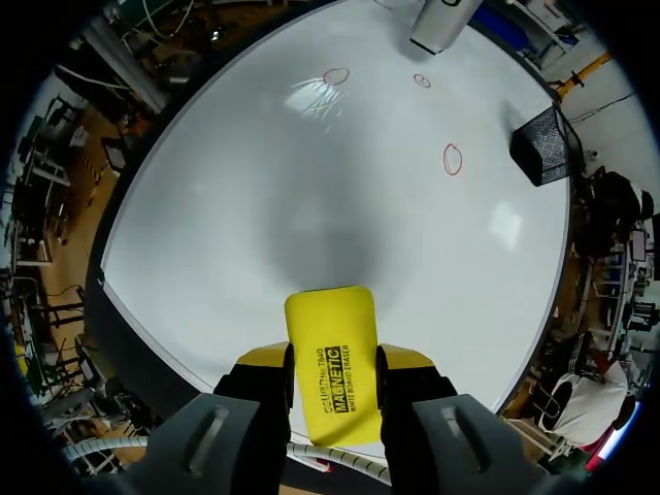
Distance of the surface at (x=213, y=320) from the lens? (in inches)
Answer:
6.9 inches
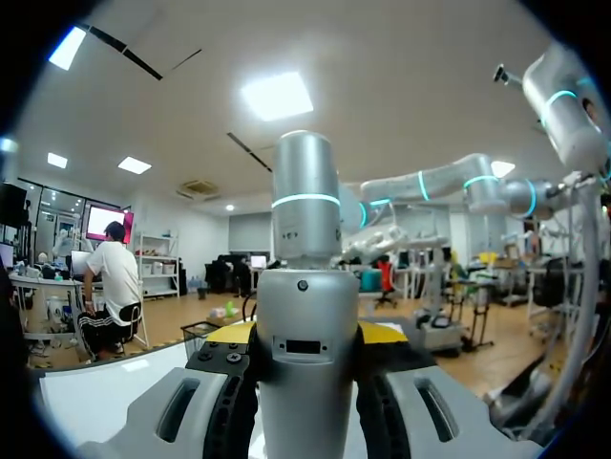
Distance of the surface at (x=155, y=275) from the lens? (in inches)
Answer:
135.7 inches
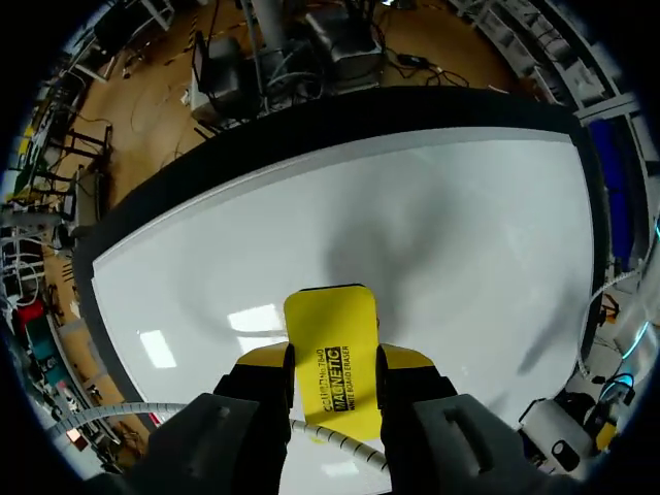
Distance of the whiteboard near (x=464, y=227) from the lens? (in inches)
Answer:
7.1 inches
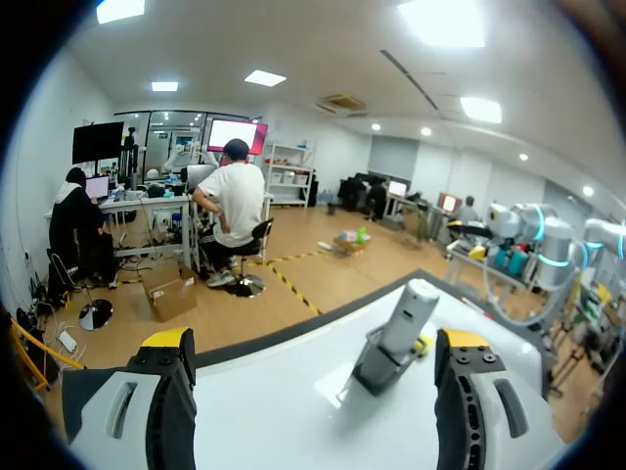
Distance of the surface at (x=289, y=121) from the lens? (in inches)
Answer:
169.0 inches
